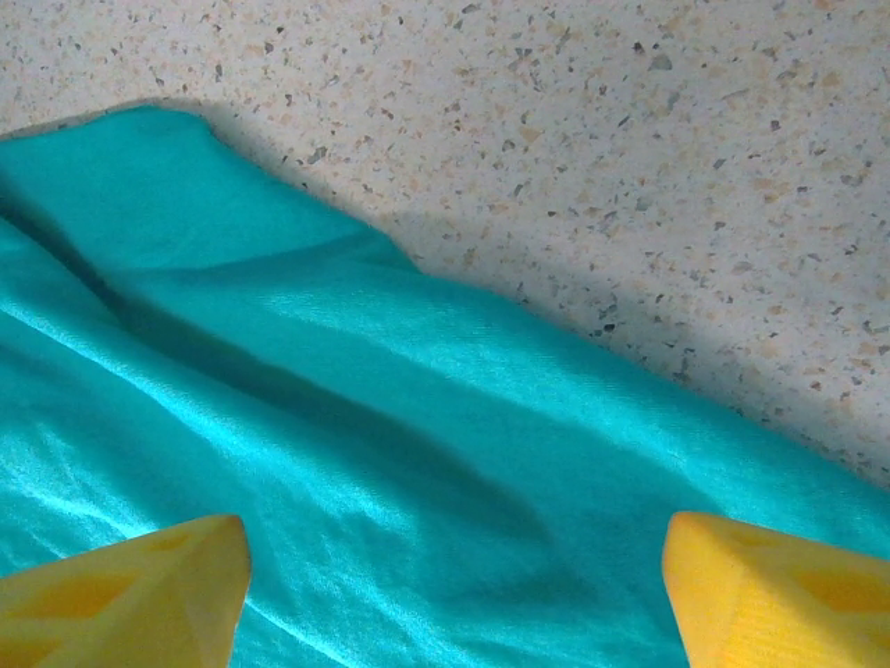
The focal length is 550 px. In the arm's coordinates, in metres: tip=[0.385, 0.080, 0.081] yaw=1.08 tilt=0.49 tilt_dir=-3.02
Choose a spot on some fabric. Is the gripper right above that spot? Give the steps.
Fabric: pixel (455, 480)
Spot straight below the gripper: (520, 447)
Gap right in the picture ≈ -0.019 m
Gap up in the picture ≈ -0.011 m
Picture right, in the arm's axes = (cos(yaw), sin(yaw)) = (cos(1.08), sin(1.08)) = (0.471, 0.882)
Picture up, in the arm's axes = (-sin(yaw), cos(yaw)) = (-0.882, 0.471)
Move = gap right × picture right + gap up × picture up = -0.019 × (0.471, 0.882) + (-0.011) × (-0.882, 0.471) = (0.001, -0.022) m
Target = tip + move = (0.385, 0.080) + (0.001, -0.022) = (0.386, 0.058) m
Length of the move = √(0.001² + (-0.022)²) = 0.022 m
Lined up (within 0.02 m)? 0.022 ≥ 0.02, so no
